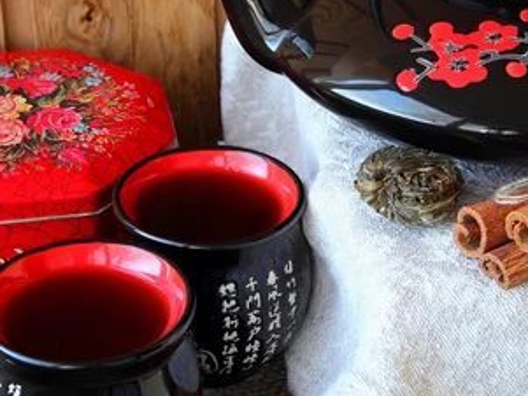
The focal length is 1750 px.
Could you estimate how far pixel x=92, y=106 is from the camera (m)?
0.671 meters.

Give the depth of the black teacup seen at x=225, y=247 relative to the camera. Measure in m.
0.581 meters.

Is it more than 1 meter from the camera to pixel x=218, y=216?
No.

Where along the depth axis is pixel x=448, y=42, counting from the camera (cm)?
59.0 centimeters.

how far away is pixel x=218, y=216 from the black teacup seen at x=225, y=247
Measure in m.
0.055 meters.

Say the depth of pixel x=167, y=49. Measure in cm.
74.7 centimeters.

